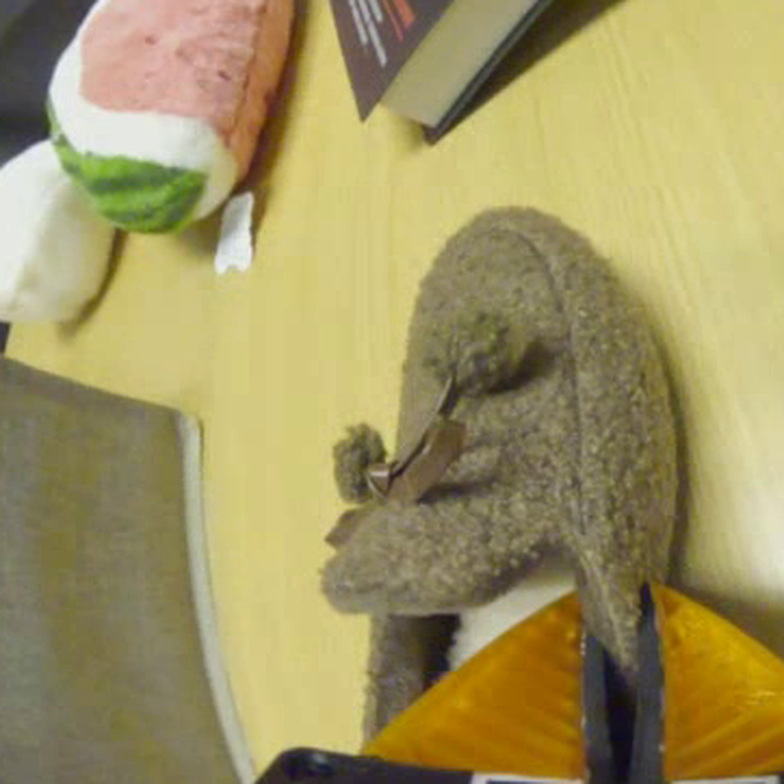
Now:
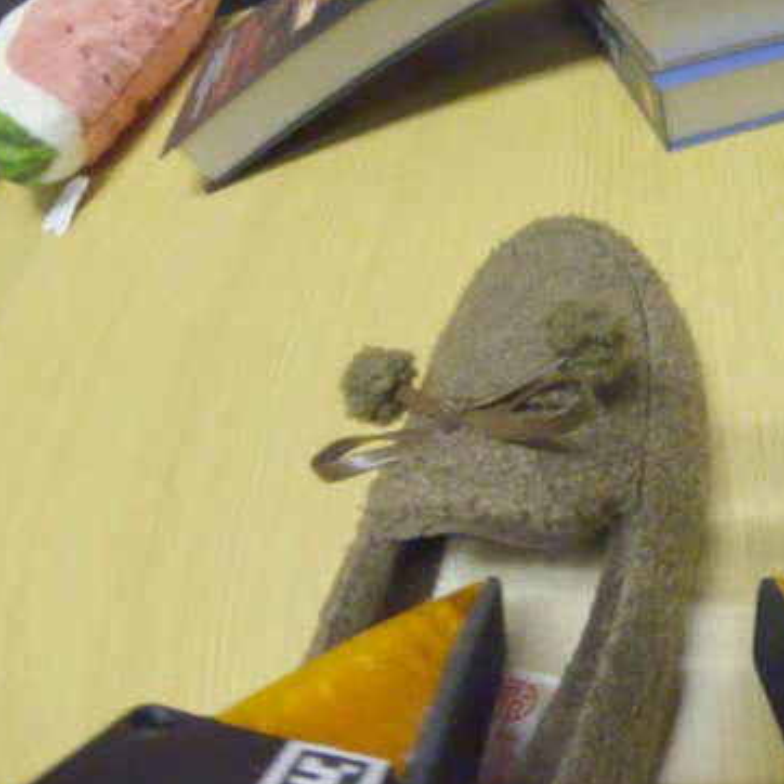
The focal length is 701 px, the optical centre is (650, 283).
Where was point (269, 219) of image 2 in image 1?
[542, 135]
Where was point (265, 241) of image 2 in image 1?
[554, 157]
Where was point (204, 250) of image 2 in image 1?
[484, 193]
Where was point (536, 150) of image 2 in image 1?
out of view
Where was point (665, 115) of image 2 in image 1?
out of view
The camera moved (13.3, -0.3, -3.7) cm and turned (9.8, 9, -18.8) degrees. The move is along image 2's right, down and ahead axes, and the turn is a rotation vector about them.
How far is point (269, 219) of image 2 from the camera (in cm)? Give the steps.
In image 1: (542, 135)
Lens distortion: too large to triangulate
Depth ≈ 32.7 cm
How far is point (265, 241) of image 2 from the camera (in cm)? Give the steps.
In image 1: (554, 157)
Lens distortion: too large to triangulate
Depth ≈ 31.4 cm
